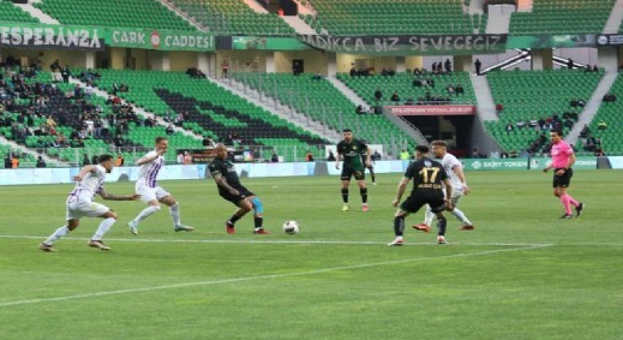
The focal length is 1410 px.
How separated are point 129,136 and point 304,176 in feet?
34.8

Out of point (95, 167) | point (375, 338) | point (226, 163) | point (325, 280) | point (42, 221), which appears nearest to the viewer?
point (375, 338)

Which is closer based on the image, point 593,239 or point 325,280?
point 325,280

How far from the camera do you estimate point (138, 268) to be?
21.3 metres

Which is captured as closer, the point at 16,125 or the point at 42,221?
the point at 42,221

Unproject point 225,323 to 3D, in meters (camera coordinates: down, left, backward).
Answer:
(1.58, 0.89, -14.52)

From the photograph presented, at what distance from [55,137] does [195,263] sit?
53938 millimetres

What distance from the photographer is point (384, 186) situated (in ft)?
185

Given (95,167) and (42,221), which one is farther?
(42,221)

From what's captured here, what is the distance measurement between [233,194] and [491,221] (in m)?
6.54

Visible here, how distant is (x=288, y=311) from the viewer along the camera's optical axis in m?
15.4

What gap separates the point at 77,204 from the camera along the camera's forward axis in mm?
23702

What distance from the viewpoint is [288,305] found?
16.0 m

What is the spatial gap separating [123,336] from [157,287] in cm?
478

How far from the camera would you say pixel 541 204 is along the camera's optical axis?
3895cm

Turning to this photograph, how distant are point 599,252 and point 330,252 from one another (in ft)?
14.5

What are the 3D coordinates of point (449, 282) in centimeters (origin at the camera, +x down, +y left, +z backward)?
(146, -178, -1829)

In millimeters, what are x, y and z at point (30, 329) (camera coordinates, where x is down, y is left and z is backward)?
(1610, 2832, -14202)

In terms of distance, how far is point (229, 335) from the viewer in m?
13.6

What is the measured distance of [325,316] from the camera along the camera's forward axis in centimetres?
1498

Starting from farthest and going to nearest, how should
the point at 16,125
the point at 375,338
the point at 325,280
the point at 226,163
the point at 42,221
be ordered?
1. the point at 16,125
2. the point at 42,221
3. the point at 226,163
4. the point at 325,280
5. the point at 375,338

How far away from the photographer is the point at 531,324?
13964 mm

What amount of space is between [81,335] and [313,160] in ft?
217
